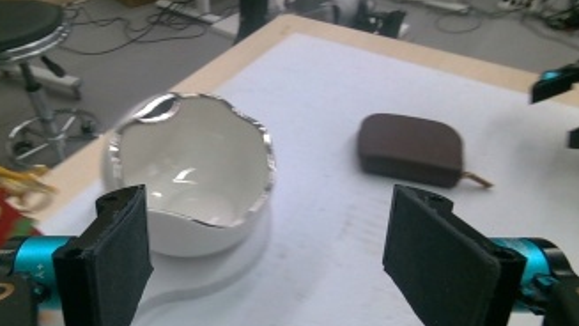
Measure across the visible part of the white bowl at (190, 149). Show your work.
True size: about 12.4 cm
Edges: (147, 103), (242, 237)
Apparent size = sqrt((242 - 147)^2 + (237 - 103)^2) = 164 px
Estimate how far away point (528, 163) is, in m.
0.42
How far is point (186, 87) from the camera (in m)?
0.56
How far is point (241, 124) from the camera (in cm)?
32.2
